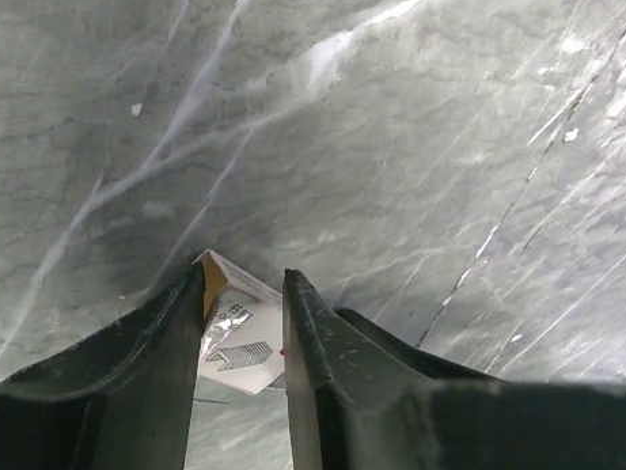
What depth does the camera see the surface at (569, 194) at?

Roughly 23.6 cm.

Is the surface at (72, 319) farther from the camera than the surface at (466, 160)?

No.

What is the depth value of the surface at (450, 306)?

Roughly 24.8 cm.

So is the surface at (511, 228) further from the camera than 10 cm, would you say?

Yes.

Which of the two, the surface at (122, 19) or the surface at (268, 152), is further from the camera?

The surface at (268, 152).

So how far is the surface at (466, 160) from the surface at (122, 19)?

Roughly 12.4 cm.

